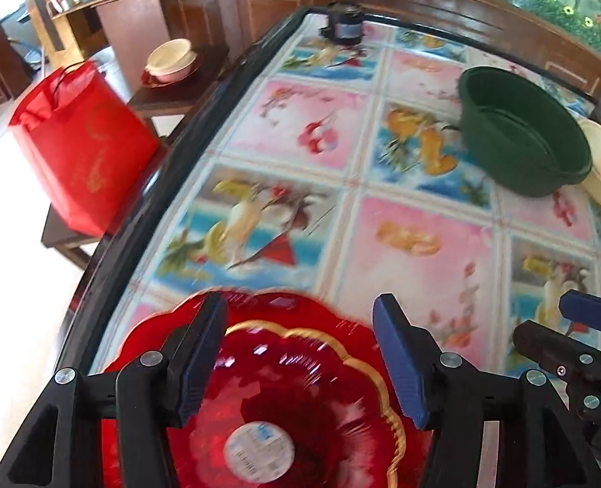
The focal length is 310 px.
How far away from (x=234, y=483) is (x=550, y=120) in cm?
47.8

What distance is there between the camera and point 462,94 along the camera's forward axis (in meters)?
0.243

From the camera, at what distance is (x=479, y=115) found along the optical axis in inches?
8.81

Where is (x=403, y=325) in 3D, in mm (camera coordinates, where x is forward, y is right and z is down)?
(96, 34, 27)

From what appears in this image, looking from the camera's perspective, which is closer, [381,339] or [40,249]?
[381,339]

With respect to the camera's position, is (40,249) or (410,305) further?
(40,249)

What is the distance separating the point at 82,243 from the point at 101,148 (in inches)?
11.14

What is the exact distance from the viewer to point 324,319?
17.4 cm

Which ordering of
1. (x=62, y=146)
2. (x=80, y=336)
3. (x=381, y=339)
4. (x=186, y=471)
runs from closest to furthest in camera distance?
(x=381, y=339) < (x=186, y=471) < (x=80, y=336) < (x=62, y=146)

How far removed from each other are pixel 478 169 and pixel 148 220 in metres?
0.323

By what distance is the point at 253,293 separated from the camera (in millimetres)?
178

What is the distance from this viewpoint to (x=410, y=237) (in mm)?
242

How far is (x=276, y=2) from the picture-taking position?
0.957 meters

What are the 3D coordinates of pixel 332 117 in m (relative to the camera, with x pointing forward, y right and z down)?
(0.311, 0.035, -0.135)

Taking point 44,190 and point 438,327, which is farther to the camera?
point 44,190

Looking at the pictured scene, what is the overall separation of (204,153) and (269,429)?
0.830 feet

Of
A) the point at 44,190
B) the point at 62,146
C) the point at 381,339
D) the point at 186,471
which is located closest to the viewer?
the point at 381,339

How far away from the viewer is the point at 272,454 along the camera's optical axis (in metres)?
0.165

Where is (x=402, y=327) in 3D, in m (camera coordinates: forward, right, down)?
(0.095, 0.033, 0.028)

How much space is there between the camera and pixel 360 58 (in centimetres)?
37.4

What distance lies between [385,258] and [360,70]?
0.887 ft

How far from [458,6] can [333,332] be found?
1215 mm

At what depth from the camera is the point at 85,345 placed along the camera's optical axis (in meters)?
0.197
